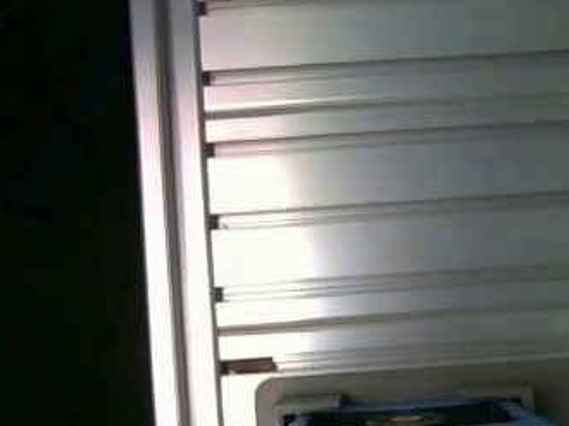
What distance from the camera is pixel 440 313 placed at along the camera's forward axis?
1.190 ft

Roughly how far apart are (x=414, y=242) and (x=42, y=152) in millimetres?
1049

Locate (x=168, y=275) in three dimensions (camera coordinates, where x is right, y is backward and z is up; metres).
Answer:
(-0.062, -0.382, -0.034)

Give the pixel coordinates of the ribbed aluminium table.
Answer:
[485, 130]

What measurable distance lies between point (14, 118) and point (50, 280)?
0.294 m

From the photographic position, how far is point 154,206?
0.388 metres

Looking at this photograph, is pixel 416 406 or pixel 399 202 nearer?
pixel 416 406

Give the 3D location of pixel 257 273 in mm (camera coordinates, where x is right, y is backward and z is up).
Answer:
(-14, -378, -33)

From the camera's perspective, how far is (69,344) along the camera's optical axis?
4.052 feet

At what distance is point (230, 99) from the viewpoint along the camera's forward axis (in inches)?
15.44

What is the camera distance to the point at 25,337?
1244 millimetres

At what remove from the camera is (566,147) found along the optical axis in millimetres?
366

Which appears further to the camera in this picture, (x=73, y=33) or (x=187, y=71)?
(x=73, y=33)

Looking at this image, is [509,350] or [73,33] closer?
[509,350]

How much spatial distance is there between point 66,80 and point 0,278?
1.208 ft

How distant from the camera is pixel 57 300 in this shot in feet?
4.095

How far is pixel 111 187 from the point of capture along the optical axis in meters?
1.269

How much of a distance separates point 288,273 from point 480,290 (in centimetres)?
10.5
